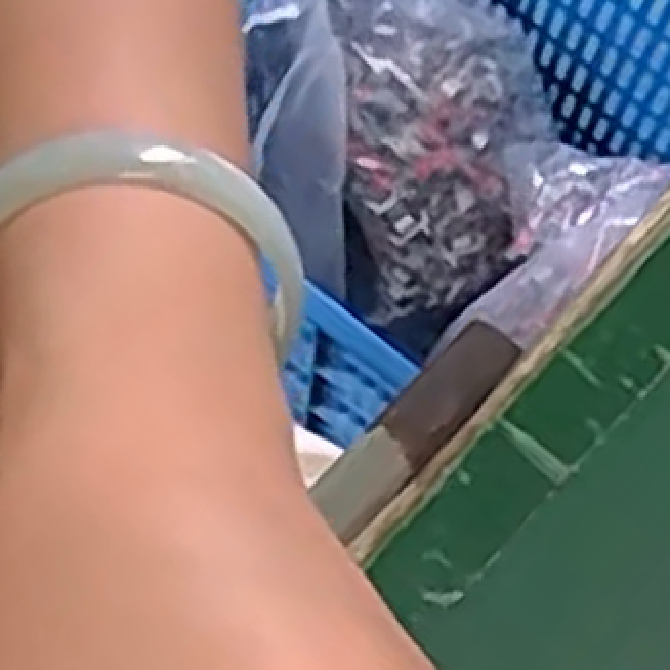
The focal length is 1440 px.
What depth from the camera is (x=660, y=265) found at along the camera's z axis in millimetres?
247

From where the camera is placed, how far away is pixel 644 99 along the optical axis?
3.372ft

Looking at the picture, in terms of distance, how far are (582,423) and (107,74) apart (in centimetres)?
10.0

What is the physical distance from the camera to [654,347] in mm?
240

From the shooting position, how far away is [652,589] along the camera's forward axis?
0.223 meters

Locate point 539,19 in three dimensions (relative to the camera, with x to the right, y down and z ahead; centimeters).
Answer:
(14.4, -22.2, 104.3)

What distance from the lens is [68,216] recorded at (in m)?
0.216

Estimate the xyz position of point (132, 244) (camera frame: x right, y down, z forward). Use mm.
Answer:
(-30, -13, 214)

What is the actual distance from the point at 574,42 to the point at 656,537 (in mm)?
854

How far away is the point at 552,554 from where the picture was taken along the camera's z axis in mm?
226

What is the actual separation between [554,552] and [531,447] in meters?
0.017

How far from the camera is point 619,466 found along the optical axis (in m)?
0.232

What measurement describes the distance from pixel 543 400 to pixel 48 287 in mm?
83

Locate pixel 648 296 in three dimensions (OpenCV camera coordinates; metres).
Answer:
(0.053, -0.006, 0.244)

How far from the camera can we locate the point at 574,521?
228 millimetres

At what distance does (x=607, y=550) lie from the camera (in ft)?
0.742
